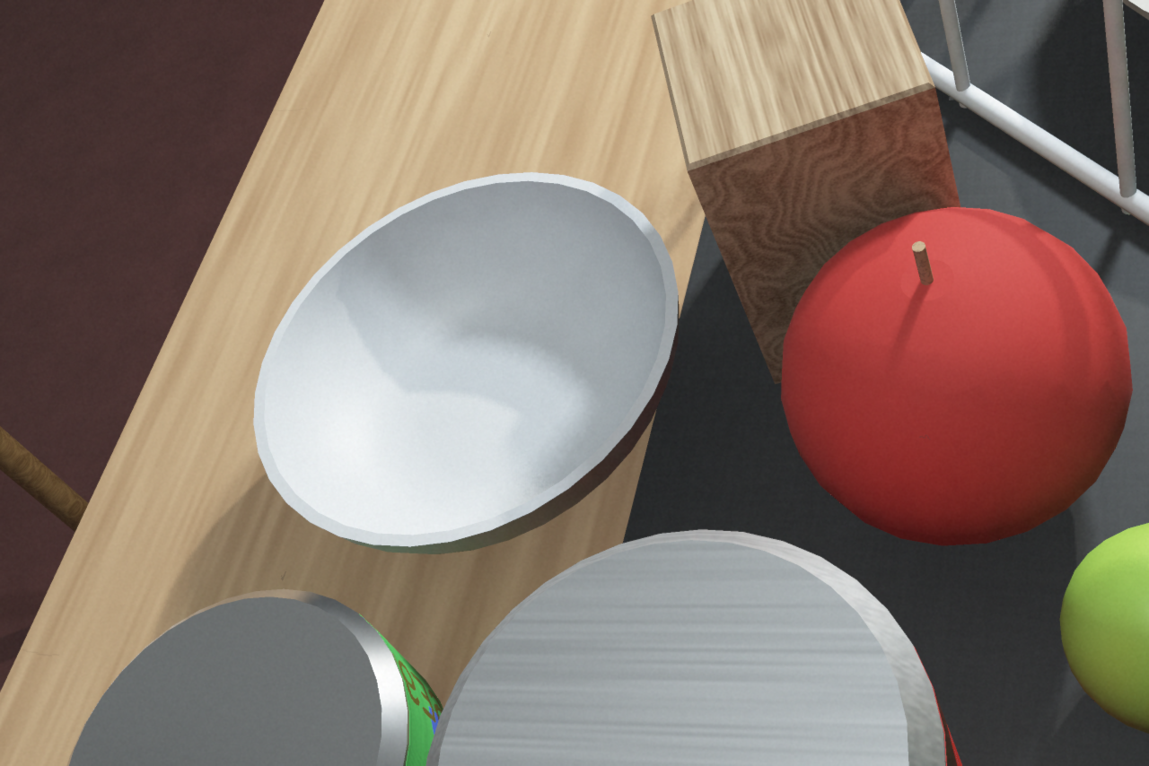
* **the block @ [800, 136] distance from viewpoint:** 30.3 cm
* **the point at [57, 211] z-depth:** 194.3 cm
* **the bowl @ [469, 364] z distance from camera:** 40.0 cm
